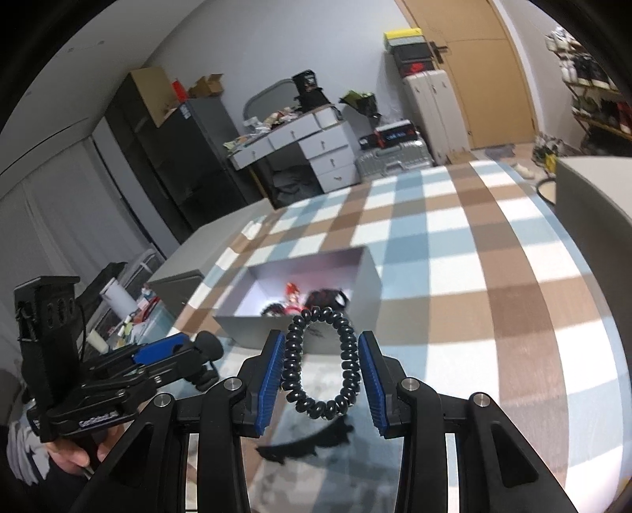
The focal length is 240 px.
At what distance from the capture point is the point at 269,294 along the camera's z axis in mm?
364

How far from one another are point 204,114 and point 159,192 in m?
1.107

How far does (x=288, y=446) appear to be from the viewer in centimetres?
17.5

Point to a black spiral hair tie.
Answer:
[322,363]

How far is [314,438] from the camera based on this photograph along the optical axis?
17.5cm

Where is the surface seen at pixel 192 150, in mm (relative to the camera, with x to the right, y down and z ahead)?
(-1159, -1092, 1732)

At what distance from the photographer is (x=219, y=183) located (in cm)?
192.0

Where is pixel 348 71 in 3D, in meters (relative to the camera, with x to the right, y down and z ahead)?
(0.207, -1.659, 1.476)

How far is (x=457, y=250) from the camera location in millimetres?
275

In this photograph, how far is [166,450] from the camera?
0.044 metres

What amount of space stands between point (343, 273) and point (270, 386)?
21.6 cm

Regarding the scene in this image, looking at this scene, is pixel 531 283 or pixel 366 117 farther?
pixel 366 117

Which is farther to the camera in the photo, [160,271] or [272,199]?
[272,199]

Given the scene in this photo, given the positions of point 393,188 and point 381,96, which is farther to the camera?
point 381,96

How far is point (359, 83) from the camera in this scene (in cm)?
153.2

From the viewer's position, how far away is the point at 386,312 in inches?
10.02

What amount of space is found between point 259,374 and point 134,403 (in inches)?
3.80

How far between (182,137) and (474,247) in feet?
7.598
